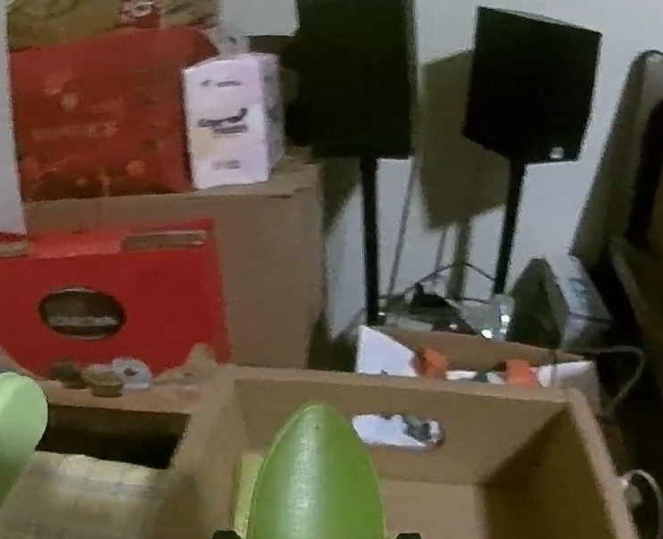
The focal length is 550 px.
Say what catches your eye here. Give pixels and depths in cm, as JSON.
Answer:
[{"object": "open cardboard box", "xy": [518, 455], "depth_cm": 34.4}]

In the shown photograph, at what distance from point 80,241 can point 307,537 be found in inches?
23.16

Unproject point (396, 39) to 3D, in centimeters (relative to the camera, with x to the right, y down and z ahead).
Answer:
(7.9, -28.7, 63.6)

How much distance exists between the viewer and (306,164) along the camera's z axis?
0.750m

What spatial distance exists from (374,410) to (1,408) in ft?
0.777

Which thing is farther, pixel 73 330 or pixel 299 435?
pixel 73 330

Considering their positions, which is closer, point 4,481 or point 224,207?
point 4,481

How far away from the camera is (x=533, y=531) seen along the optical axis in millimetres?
322

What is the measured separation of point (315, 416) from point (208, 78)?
59.6cm

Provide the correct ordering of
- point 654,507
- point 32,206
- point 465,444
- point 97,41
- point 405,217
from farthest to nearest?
1. point 405,217
2. point 32,206
3. point 97,41
4. point 654,507
5. point 465,444

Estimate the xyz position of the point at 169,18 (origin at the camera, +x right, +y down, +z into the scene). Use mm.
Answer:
(-184, -309, 592)

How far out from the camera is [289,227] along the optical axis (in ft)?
2.163

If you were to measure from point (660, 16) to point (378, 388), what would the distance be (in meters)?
0.932

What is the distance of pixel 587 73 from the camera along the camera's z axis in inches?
29.28

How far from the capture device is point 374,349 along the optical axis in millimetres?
708

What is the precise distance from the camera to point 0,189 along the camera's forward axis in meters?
0.634

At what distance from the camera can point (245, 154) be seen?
0.675 metres

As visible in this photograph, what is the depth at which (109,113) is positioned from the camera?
61.9 centimetres
